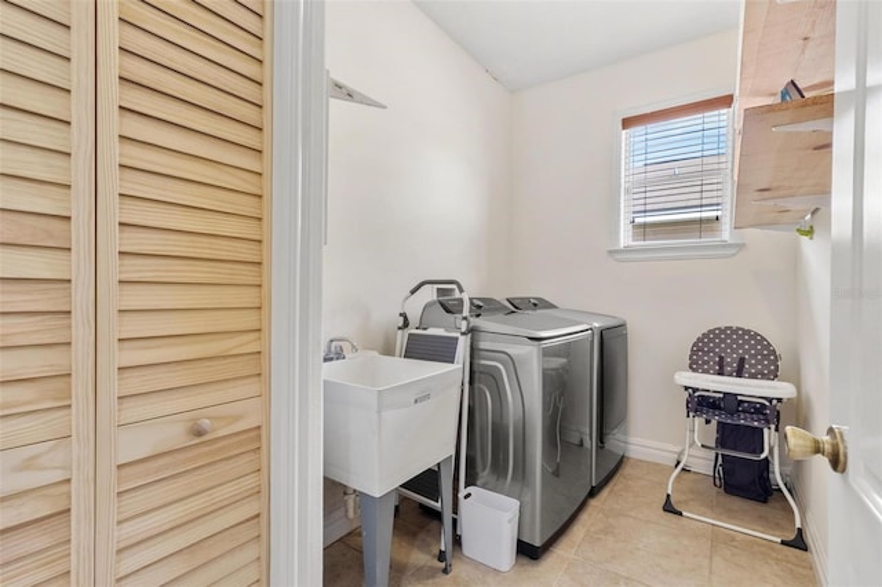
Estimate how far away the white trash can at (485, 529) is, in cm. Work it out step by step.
Edge pixels: (488, 489), (489, 567)
Real size ≈ 31.9 cm
Apparent size = √((489 - 488)² + (567 - 489)²) = 78 px
Focal length ≈ 420 px
Depth = focal length · real size / apparent size = 420 · 31.9 / 78 = 171.8 cm
